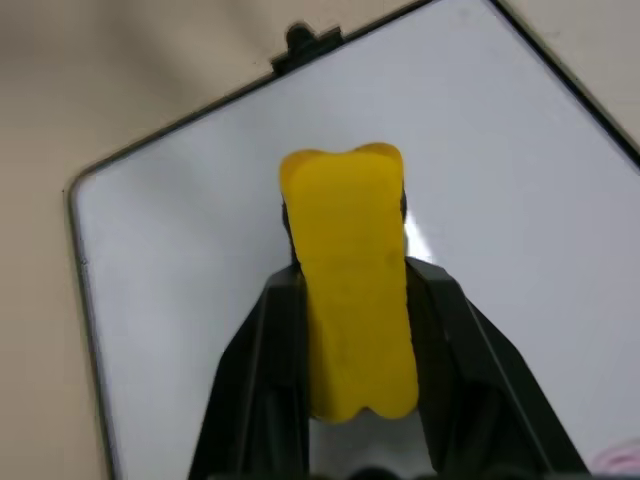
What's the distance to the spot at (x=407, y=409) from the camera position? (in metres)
Close to 0.08 metres.
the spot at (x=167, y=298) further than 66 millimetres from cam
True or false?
True.
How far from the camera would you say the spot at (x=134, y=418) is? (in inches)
Somewhere near 5 inches.
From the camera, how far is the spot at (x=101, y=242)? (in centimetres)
16 centimetres.
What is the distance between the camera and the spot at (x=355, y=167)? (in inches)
The spot at (x=355, y=167) sits about 4 inches away.
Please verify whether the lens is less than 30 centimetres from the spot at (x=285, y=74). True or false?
True.
